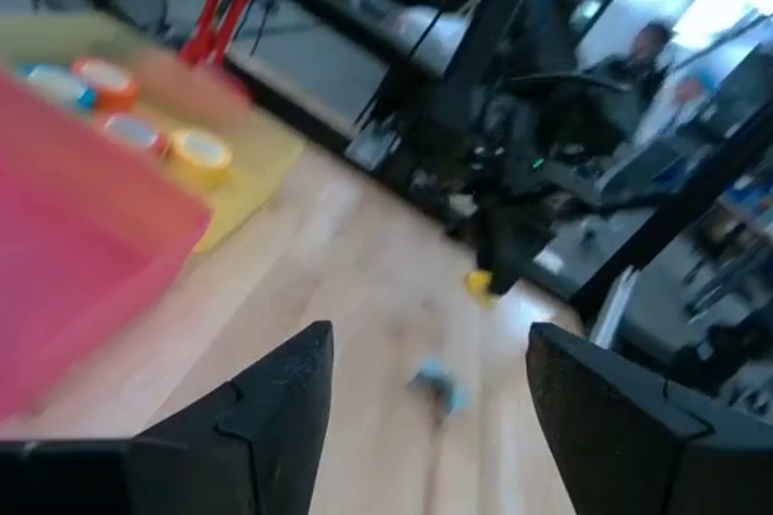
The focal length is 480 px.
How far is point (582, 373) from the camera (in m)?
0.081
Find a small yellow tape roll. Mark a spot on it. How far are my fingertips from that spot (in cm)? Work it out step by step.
Where the fingertips would meet: pixel (426, 337), depth ≈ 11.0 cm
Small yellow tape roll: pixel (202, 158), depth ≈ 47.5 cm
Ahead = object depth - fingertip depth = 47.5 - 11.0 = 36.5 cm
Right of the fingertips ≈ -18.8 cm
Down from the fingertips ≈ -11.4 cm
Total distance = √(ahead² + right² + down²) = √(36.5² + (-18.8)² + (-11.4)²) = 42.6 cm
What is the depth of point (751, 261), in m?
4.515
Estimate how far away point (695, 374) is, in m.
0.782
